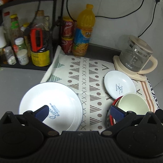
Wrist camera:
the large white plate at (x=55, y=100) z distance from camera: 30.8 cm
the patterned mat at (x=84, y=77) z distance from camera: 40.5 cm
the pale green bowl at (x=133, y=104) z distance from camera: 28.3 cm
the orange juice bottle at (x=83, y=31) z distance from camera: 36.6 cm
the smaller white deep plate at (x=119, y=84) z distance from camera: 41.6 cm
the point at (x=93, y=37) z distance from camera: 48.3 cm
